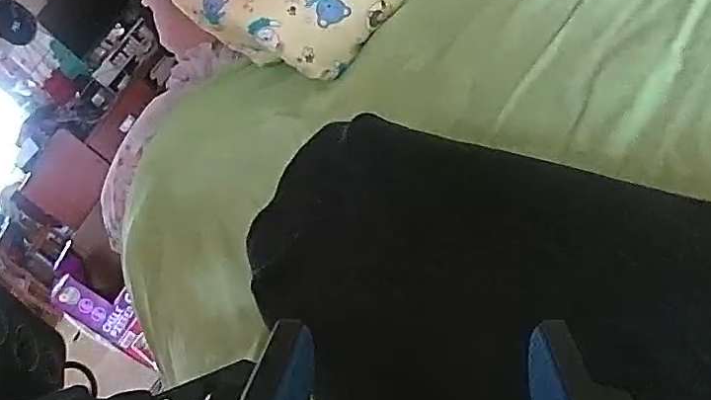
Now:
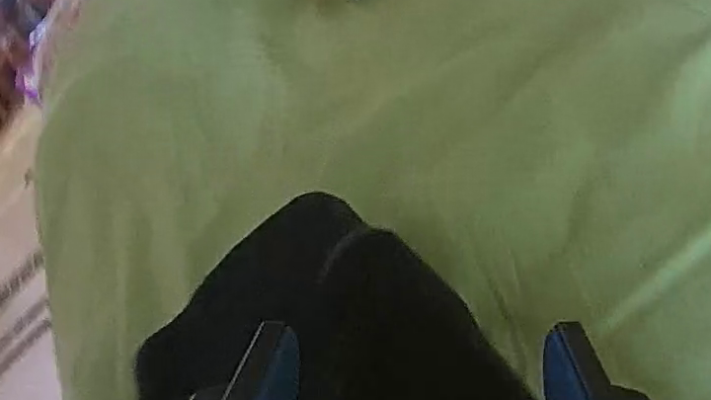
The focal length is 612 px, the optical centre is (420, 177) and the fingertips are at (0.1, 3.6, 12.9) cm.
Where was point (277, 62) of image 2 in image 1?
[300, 117]
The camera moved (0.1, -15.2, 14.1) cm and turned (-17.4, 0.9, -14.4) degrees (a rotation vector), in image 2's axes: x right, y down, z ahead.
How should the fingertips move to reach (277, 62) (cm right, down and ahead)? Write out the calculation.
In image 1: (300, 117)
Lens distortion: small
With the camera's turn undone = (300, 117) rotated by (17.4, -0.9, 14.4) degrees = (324, -114)
Parallax in y = -114 - 62 = -176 px
Pixels from centre = -114 - 177 = -291 px
Depth = (focal length * move down - pixels from centre * move ahead) / parallax = (612 * (-15.2) - (-291) * 14.1) / (-176) = (-9302.4 - (-4103.1)) / (-176) = -5199.3 / (-176) = 29.5 cm
Right of the camera: about -7.1 cm
Down from the camera: about -5.7 cm
From the fingertips = (right, down, depth) - fingertips = (-7.1, -5.7, 29.5) - (0.1, 3.6, 12.9) = (-7.2, -9.3, 16.6) cm
Would the fingertips close on that exact spot? no
